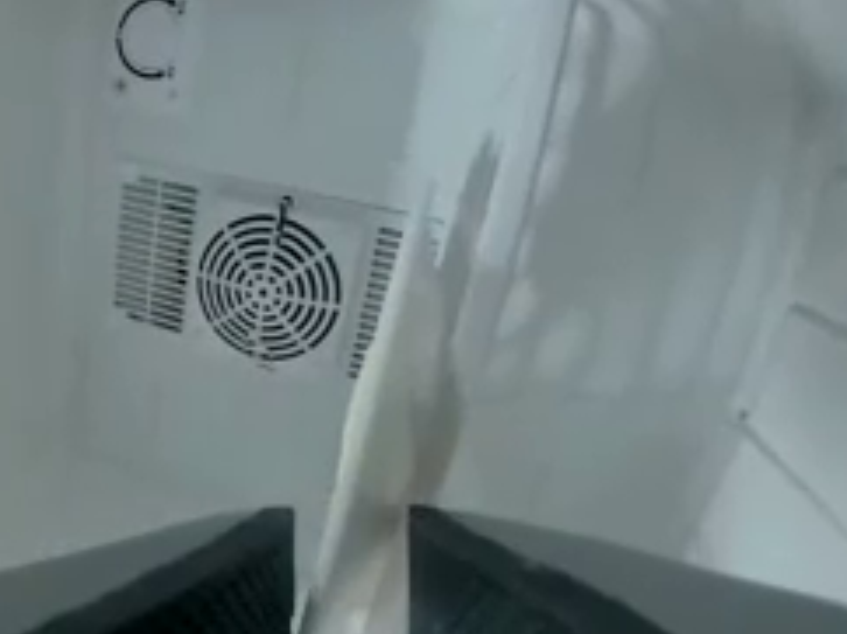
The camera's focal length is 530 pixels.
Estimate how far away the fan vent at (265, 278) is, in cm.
27.9
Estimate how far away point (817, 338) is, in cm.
19.2
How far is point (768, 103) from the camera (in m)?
0.206
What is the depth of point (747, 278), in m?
0.228
